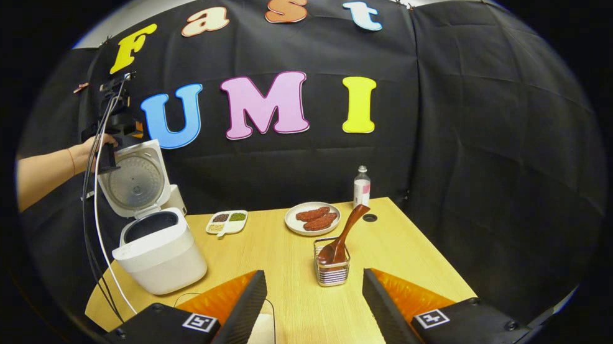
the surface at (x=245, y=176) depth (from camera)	85.5 cm.
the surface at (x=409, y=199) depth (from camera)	99.2 cm.
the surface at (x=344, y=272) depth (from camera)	38.3 cm.
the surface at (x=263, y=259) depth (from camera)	50.4 cm.
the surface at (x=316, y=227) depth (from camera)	61.9 cm.
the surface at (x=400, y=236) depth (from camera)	54.0 cm.
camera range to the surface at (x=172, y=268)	32.9 cm.
